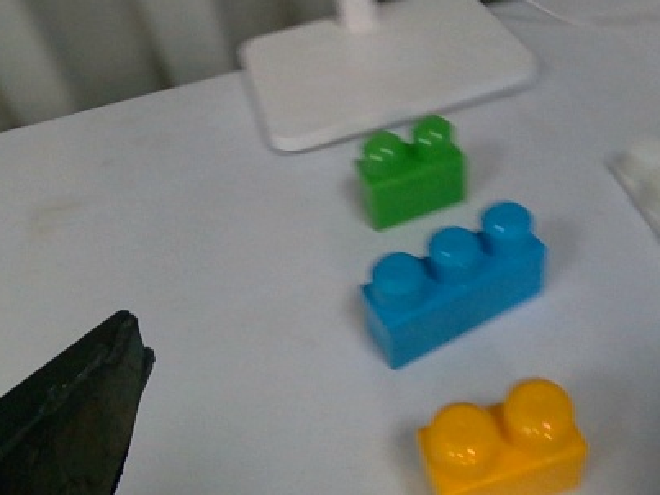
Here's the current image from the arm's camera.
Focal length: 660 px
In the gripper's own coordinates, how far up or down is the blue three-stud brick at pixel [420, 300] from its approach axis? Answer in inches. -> 4.9 in down
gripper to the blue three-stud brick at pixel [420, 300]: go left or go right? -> right
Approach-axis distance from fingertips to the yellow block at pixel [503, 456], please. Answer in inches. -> about 3.7 in
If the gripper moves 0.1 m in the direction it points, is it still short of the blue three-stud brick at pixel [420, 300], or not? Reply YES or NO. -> YES
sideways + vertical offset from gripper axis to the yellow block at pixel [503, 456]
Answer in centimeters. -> 5.2 cm to the right, 14.1 cm down
